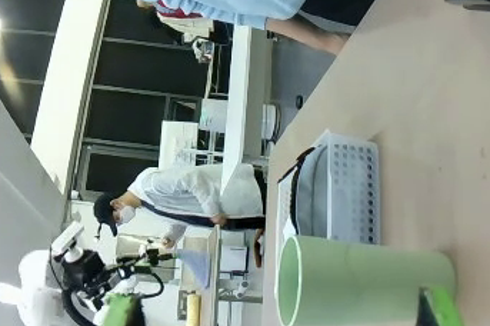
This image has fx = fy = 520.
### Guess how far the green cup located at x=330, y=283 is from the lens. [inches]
Approx. 16.7 in.

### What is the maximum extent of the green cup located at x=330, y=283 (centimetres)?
Approx. 17.4 cm.

